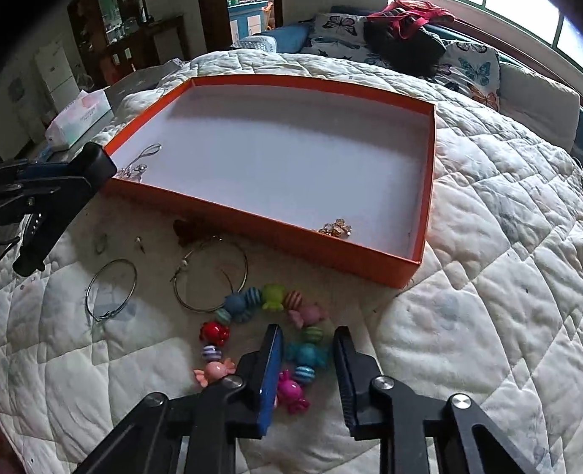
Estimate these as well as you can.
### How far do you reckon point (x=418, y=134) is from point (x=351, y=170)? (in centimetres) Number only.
7.8

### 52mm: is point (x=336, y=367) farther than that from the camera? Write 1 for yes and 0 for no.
1

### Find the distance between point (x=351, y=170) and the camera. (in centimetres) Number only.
16.1

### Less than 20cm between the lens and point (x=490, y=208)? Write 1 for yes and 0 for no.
1

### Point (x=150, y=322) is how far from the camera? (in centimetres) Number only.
11.3

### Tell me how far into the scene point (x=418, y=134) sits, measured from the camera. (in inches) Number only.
7.2

